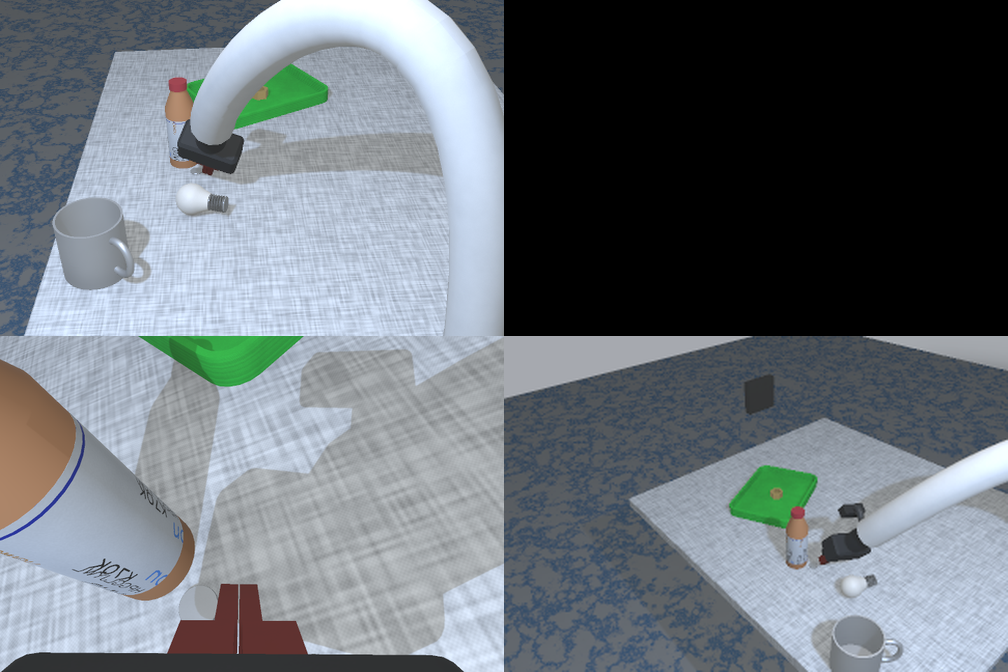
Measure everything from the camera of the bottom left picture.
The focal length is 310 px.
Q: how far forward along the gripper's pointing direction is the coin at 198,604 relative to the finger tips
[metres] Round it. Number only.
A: 0.01
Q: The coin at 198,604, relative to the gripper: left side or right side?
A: left
